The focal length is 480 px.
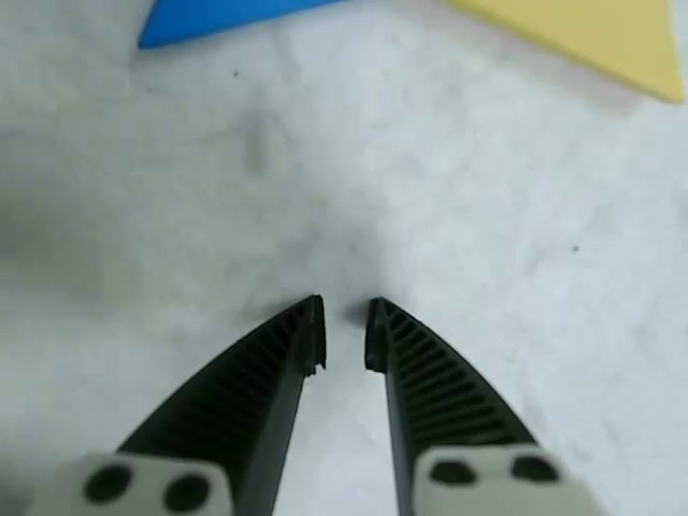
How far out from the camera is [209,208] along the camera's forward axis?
11.3cm

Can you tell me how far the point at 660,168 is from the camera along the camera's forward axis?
11.3 centimetres

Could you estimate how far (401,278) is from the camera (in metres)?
0.120

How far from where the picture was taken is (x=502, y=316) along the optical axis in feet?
0.407

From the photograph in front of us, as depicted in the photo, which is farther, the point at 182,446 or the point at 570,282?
the point at 570,282

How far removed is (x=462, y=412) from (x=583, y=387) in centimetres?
6.0

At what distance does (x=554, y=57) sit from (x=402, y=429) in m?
0.083

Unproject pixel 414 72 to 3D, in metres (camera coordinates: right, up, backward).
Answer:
(0.013, 0.040, -0.104)

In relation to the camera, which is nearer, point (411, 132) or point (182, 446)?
point (182, 446)

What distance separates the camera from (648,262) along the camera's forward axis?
0.395 ft

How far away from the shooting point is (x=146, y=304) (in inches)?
4.75

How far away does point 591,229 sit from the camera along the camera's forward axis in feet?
0.384

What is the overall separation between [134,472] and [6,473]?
0.318ft

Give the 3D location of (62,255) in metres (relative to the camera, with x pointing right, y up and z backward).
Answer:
(-0.069, 0.001, -0.116)

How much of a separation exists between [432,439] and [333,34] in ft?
0.267

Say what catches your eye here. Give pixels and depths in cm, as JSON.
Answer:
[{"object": "counter", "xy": [162, 161], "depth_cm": 10.9}]

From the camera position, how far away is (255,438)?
0.277 feet

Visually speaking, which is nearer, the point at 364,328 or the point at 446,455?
the point at 446,455
